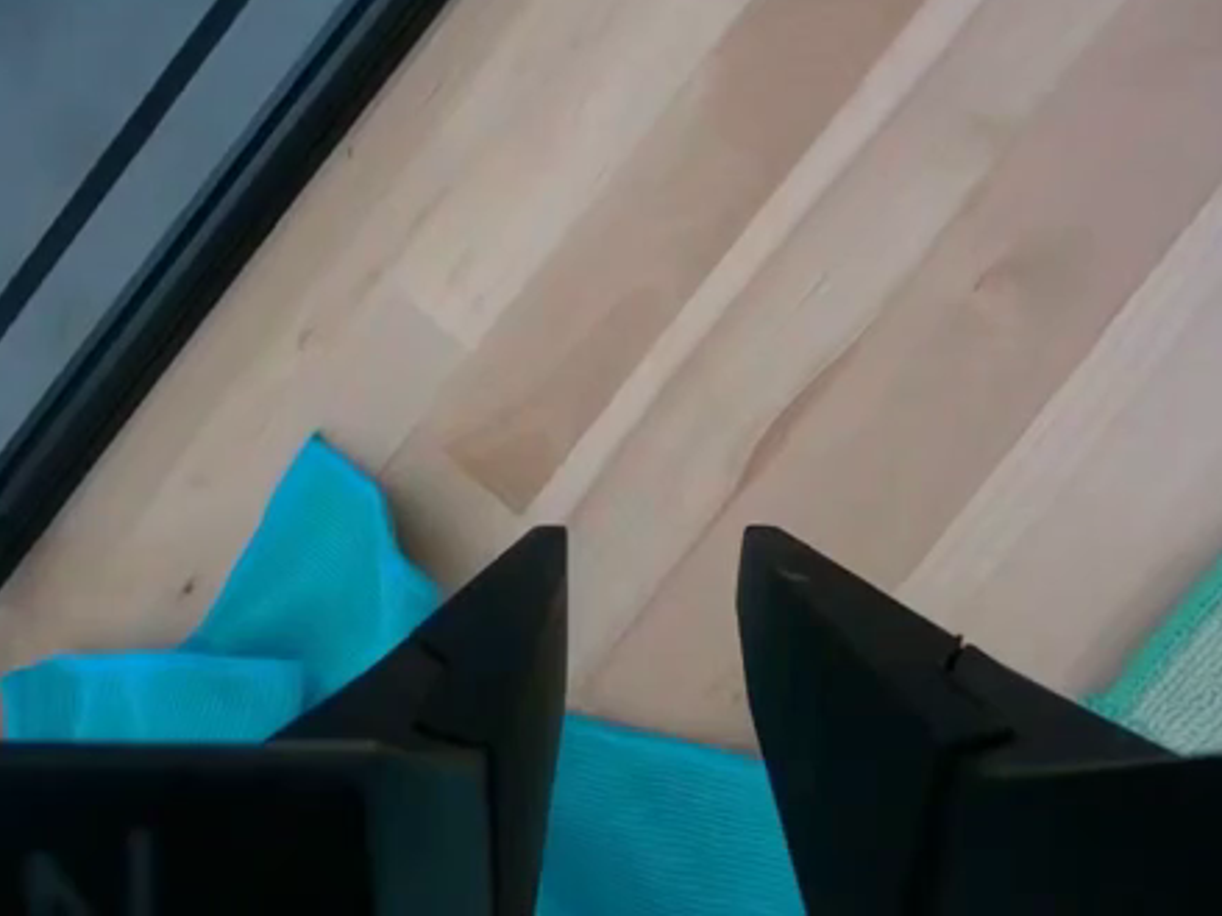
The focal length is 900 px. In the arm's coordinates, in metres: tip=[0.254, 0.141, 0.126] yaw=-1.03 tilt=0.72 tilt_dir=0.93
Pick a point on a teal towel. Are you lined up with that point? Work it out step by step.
Teal towel: at (276, 622)
Where the gripper would land, going straight down: (783, 652)
Offset right in the image ≈ -0.152 m
Offset up in the image ≈ 0.012 m
Image right, in the arm's axes = (cos(yaw), sin(yaw)) = (cos(-1.03), sin(-1.03)) = (0.515, -0.857)
Image up, in the arm's axes = (-sin(yaw), cos(yaw)) = (0.857, 0.515)
Move = offset right × image right + offset up × image up = -0.152 × (0.515, -0.857) + 0.012 × (0.857, 0.515) = (-0.068, 0.136) m
Goal = tip + move = (0.254, 0.141) + (-0.068, 0.136) = (0.186, 0.277) m
Distance to move = √((-0.068)² + 0.136²) = 0.152 m
Lined up (within 0.02 m)? 0.152 ≥ 0.02, so no
